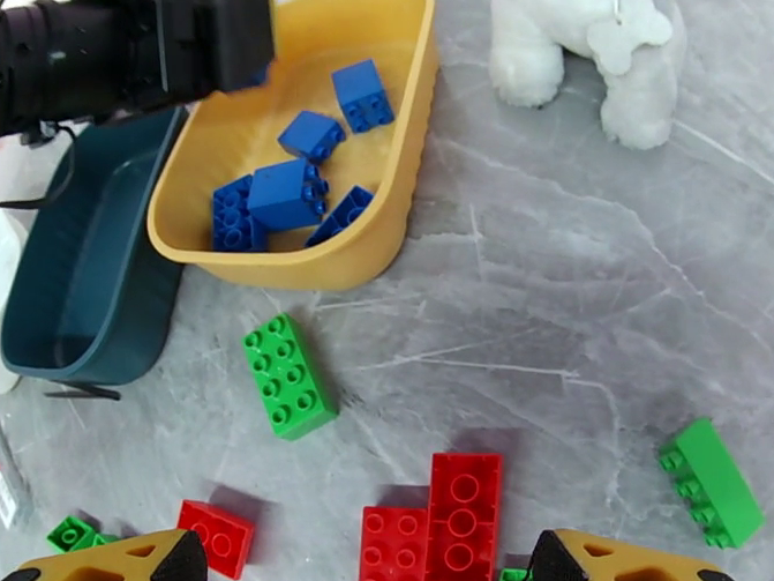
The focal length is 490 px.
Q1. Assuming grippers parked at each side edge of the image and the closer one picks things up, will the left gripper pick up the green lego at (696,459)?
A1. no

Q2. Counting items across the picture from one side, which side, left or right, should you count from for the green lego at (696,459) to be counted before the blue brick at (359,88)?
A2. right

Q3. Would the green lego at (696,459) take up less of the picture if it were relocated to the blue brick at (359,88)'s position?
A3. yes

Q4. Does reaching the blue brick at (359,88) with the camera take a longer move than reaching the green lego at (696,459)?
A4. yes

